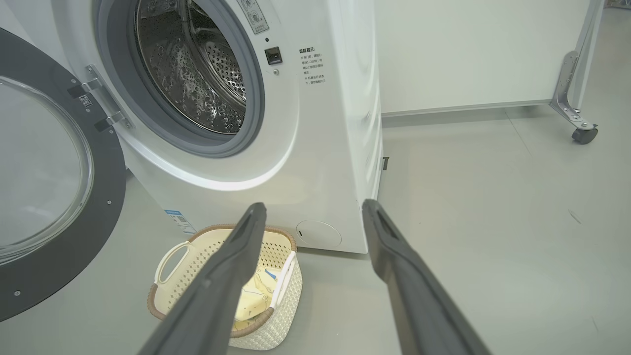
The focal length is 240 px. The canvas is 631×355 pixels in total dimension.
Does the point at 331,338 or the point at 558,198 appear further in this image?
the point at 558,198

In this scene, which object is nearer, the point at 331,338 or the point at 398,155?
the point at 331,338

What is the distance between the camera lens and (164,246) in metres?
0.791

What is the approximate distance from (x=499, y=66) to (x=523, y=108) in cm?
25.1

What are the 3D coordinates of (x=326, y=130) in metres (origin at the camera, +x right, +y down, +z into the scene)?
(0.020, -0.073, 0.379)

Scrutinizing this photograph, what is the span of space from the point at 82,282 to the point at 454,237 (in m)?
1.091

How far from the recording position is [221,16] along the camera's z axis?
0.328 meters

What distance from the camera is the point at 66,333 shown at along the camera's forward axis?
613 mm

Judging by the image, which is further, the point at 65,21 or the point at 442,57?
the point at 442,57

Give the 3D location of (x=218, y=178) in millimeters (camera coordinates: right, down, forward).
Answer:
(-221, 2, 568)

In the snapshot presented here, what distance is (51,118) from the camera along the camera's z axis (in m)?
0.414

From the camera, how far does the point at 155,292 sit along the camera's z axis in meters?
0.477

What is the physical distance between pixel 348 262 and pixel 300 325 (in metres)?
0.172

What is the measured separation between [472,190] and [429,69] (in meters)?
0.445

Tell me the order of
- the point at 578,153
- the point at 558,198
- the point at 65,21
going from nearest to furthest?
the point at 65,21 → the point at 558,198 → the point at 578,153

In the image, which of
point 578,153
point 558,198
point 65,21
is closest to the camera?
point 65,21

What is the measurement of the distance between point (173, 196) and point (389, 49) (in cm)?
81.7

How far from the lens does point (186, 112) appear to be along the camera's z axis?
1.871ft

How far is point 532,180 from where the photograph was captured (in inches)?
25.71

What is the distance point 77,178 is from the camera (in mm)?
452

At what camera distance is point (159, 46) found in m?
0.546

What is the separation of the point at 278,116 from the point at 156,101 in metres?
0.311

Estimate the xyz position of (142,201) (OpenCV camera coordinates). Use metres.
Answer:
(-0.744, 0.102, 1.057)
